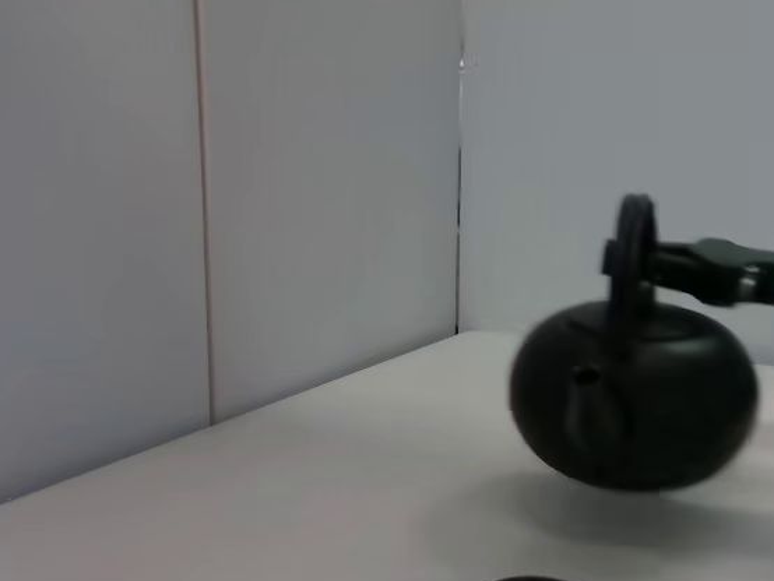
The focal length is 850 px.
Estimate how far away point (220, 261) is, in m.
0.640
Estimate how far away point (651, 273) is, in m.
0.428
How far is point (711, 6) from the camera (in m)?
0.800
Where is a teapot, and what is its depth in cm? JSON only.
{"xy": [634, 395], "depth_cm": 40.0}
